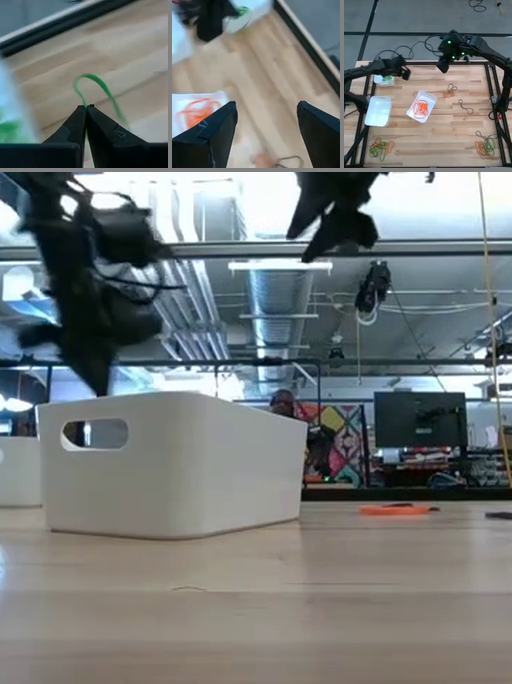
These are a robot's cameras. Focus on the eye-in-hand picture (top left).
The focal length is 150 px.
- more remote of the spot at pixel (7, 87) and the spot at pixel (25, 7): spot at pixel (25, 7)
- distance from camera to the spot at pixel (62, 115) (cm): 24
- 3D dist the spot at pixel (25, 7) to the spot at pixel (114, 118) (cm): 132
